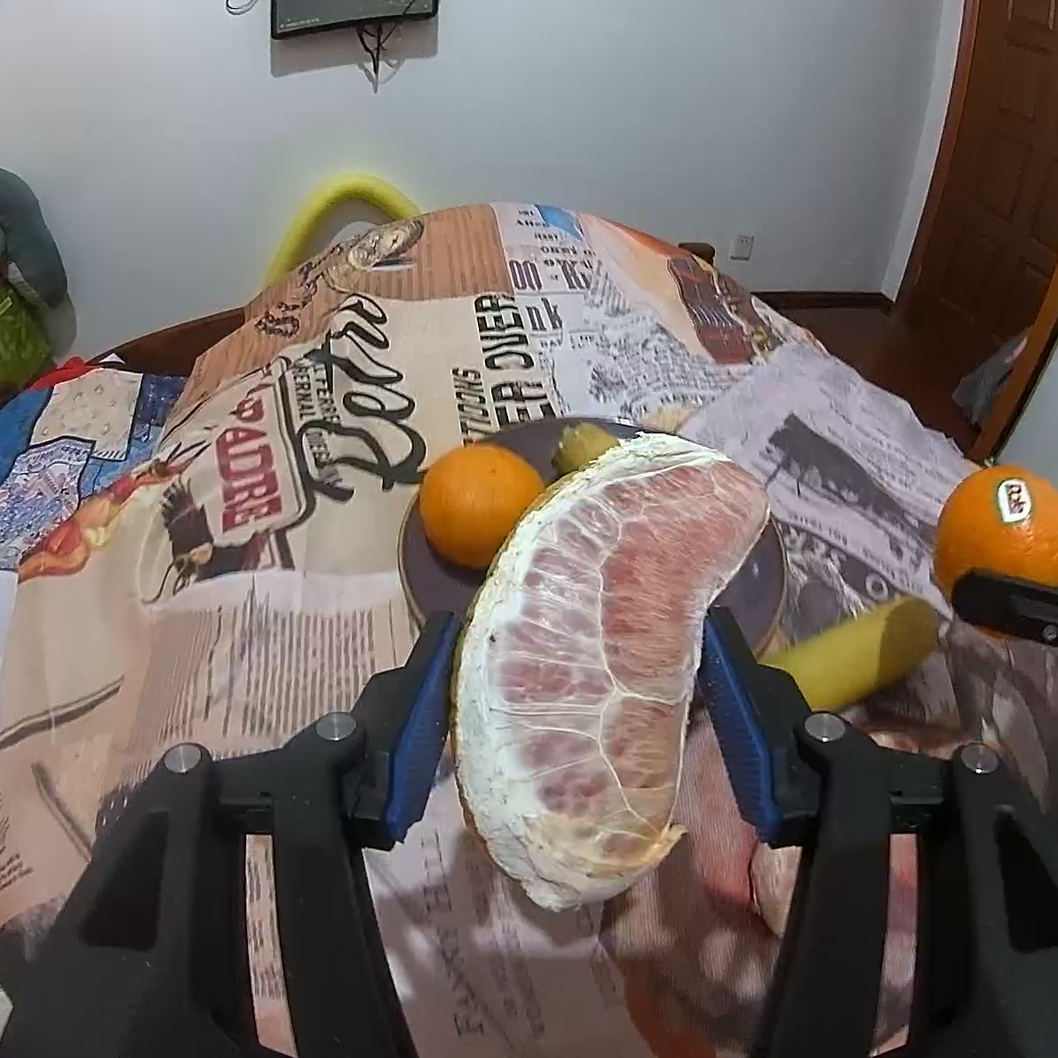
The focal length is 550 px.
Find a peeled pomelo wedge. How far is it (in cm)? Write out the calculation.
Location: (579, 646)
Endpoints: (463, 631), (691, 694)
Apparent size = sqrt((691 - 463)**2 + (694 - 631)**2) = 237 px
Actual size ~ 4.8 cm
Depth = focal length * actual size / apparent size = 550 * 4.8 / 237 = 11.1 cm
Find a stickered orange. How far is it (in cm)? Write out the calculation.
Location: (475, 493)
Endpoints: (434, 550), (507, 450)
Apparent size = sqrt((507 - 434)**2 + (550 - 450)**2) = 124 px
Actual size ~ 5.9 cm
Depth = focal length * actual size / apparent size = 550 * 5.9 / 124 = 26.2 cm
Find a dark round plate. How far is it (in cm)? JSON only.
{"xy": [436, 585], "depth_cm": 24.6}
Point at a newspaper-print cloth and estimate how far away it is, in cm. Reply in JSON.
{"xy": [218, 601], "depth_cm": 22.0}
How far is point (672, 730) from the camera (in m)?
0.100
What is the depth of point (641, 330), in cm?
48.7
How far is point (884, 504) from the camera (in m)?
0.337
